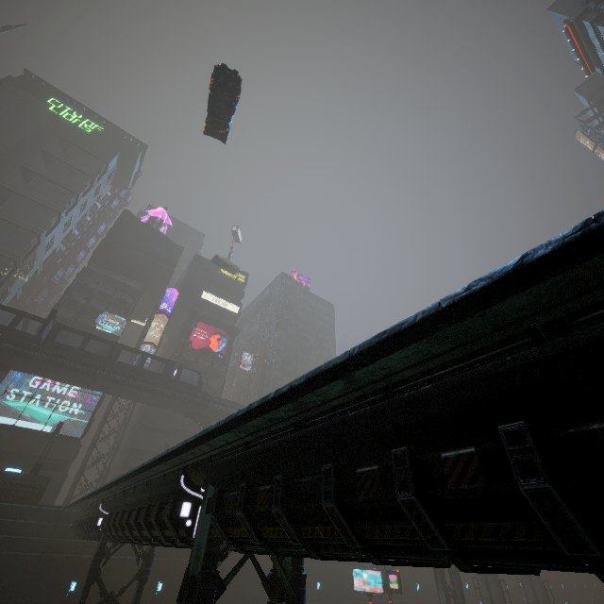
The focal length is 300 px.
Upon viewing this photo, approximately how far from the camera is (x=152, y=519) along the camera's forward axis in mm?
9703

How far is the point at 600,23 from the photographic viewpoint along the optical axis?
107 feet

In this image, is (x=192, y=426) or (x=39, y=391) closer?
(x=39, y=391)

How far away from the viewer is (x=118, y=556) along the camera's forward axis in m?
25.5

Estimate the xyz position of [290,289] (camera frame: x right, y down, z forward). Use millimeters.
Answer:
(-2795, -3019, 71562)

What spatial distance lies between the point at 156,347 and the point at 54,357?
1663 centimetres

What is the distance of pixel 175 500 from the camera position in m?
9.02

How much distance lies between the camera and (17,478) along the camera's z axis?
2461 cm

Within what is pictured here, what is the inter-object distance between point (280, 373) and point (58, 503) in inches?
2165

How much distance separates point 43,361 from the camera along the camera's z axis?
1163 inches

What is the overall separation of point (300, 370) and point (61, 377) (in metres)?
39.0

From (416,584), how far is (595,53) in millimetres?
73568

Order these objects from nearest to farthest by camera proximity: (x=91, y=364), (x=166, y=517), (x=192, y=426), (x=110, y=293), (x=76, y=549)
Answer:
(x=166, y=517) < (x=76, y=549) < (x=91, y=364) < (x=192, y=426) < (x=110, y=293)

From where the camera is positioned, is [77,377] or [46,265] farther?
[46,265]

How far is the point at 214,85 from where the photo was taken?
18.5 m

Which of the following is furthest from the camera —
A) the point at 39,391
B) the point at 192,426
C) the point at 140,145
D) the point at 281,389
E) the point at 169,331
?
the point at 140,145

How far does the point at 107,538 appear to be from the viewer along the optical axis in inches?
608

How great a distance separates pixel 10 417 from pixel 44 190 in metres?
40.6

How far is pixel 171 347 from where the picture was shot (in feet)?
178

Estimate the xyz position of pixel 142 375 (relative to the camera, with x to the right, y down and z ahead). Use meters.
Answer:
(-17.99, 8.23, 33.97)

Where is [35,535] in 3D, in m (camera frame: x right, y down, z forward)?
(-20.48, 17.95, 23.20)

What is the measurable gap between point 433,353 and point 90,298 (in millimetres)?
50234

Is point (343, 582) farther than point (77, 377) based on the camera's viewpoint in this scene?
Yes
